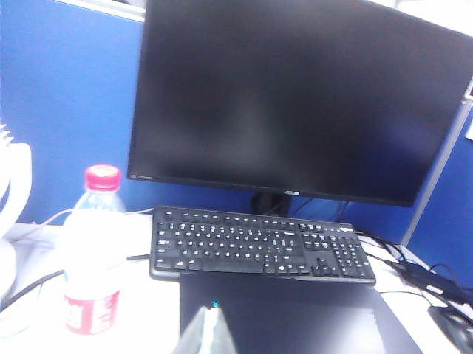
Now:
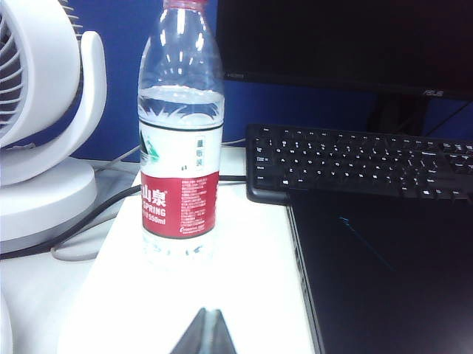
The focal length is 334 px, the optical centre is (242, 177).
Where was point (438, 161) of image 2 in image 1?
[294, 240]
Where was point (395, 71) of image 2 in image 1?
[264, 179]
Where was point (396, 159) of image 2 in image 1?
[265, 239]
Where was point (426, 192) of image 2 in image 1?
[281, 267]
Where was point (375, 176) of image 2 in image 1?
[247, 255]
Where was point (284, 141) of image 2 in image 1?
[182, 224]
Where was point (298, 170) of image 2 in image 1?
[191, 252]
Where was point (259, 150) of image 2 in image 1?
[161, 233]
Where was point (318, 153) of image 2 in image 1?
[208, 235]
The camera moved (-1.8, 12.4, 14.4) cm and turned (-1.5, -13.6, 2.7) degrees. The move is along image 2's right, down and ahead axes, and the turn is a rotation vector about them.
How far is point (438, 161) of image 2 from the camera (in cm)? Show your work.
Same point in image 1: (294, 240)
Lens distortion: small
With the camera's turn undone = (294, 240) rotated by (1.5, 13.6, -2.7) degrees = (383, 230)
Parallax in y = 230 - 161 = 69 px
Pixels from centre = 230 - 177 = 53 px
Depth = (focal length · move down - pixels from centre · move ahead) / parallax = (334 · 12.4 - 53 · 14.4) / 69 = (4141.6 - 763.2) / 69 = 3378.4 / 69 = 49.0 cm
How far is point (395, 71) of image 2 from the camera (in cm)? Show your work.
Same point in image 1: (264, 179)
Lens distortion: small
With the camera's turn undone = (264, 179) rotated by (1.5, 13.6, -2.7) degrees = (346, 167)
Parallax in y = 167 - 71 = 96 px
Pixels from centre = 167 - 177 = -10 px
Depth = (focal length · move down - pixels from centre · move ahead) / parallax = (334 · 12.4 - (-10) · 14.4) / 96 = (4141.6 - (-144)) / 96 = 4285.6 / 96 = 44.6 cm
